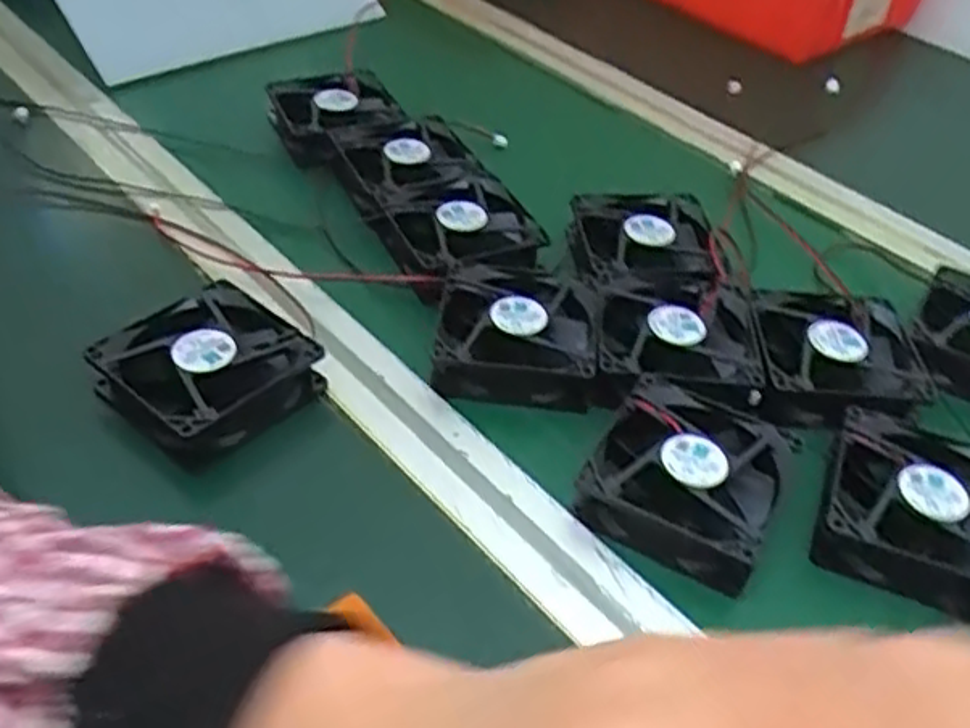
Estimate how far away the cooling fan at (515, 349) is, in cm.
46.6
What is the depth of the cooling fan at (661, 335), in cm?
46.1
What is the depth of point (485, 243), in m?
0.510
